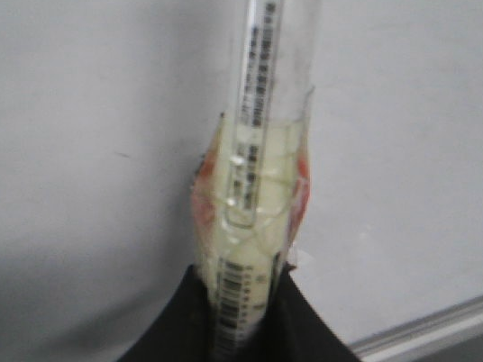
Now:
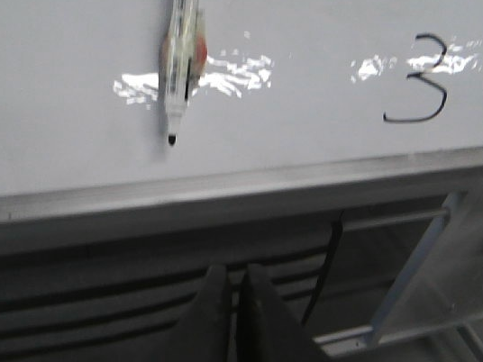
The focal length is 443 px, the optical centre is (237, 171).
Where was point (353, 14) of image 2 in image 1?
out of view
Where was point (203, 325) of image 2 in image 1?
on the gripper
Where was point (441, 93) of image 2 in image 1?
out of view
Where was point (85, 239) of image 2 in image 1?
out of view
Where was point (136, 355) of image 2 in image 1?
out of view
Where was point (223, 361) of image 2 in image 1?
on the gripper
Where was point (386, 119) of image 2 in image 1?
out of view
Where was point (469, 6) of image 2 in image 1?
out of view
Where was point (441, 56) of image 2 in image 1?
out of view
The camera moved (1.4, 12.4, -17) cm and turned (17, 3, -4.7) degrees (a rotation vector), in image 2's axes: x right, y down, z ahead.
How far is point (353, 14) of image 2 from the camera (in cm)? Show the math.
Match in image 1: out of view, so can't triangulate
Depth ≈ 33.5 cm
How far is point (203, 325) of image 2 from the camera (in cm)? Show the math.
Match in image 1: it moves with the camera, so can't triangulate
Depth ≈ 8.3 cm
